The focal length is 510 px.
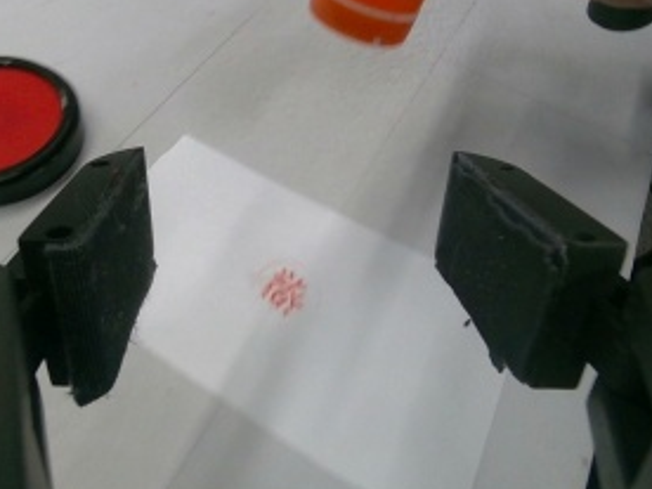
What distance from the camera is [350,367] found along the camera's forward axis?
174 millimetres

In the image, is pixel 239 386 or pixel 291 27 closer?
pixel 239 386

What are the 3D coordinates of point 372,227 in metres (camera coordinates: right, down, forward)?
(0.017, -0.006, 0.204)

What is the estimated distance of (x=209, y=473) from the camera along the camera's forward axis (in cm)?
14.9

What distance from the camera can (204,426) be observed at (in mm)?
155

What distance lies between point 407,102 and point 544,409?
14.1 centimetres

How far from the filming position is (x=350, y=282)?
0.624ft

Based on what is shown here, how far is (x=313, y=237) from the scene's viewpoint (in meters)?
0.197

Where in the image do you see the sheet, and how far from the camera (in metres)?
(329, 367), 0.172 metres

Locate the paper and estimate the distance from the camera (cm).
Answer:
[372,353], 17.8 cm

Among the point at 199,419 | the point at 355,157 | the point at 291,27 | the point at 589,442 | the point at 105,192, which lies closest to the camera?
the point at 105,192

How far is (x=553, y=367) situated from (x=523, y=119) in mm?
198

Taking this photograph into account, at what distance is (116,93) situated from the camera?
215 millimetres

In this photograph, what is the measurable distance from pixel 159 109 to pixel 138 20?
0.062 meters

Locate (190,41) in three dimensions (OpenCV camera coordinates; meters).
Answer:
(-0.066, -0.098, 0.240)

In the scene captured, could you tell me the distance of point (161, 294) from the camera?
0.173 metres

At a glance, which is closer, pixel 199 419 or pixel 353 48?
pixel 199 419

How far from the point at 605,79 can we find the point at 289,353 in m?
0.224

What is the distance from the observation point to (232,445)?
0.154 meters
